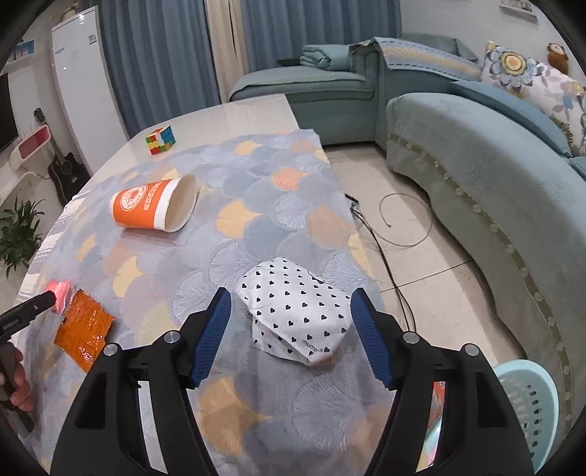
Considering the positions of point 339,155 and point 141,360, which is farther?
point 339,155

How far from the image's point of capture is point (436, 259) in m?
0.633

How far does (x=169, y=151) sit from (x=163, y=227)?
0.375m

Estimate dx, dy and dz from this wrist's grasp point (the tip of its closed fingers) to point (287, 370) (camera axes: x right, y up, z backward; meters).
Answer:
(-0.005, -0.052, -0.004)

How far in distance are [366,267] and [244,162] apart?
0.806 feet

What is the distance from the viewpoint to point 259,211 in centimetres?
24.7

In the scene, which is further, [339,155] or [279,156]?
[339,155]

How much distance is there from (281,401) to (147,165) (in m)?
0.487

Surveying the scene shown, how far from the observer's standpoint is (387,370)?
0.064 m

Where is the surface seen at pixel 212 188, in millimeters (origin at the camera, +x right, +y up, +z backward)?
(-110, 68, -293)

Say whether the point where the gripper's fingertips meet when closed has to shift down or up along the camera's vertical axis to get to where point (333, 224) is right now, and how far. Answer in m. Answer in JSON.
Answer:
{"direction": "up", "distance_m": 0.051}

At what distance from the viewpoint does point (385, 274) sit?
625 millimetres

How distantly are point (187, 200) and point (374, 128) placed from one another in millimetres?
1144

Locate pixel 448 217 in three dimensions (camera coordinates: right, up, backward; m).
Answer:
(0.535, 0.072, -0.642)

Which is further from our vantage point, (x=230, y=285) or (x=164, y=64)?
(x=164, y=64)

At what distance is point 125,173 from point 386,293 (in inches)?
29.49

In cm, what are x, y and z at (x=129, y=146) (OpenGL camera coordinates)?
(-61.9, 35.0, -64.0)

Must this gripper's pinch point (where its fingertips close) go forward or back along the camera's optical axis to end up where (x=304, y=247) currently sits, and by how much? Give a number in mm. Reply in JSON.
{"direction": "forward", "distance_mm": 77}

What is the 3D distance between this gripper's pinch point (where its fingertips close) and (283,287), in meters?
0.025

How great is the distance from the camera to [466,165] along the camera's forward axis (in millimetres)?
503

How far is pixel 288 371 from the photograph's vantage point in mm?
132

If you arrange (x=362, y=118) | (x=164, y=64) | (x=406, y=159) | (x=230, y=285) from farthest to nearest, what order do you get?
1. (x=164, y=64)
2. (x=362, y=118)
3. (x=406, y=159)
4. (x=230, y=285)

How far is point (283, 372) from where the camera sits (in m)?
0.132

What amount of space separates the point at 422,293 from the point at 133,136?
2.511 metres

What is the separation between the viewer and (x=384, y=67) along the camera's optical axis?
27.91 inches

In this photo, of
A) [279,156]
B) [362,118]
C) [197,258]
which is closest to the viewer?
[197,258]

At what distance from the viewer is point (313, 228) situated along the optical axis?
22.2cm
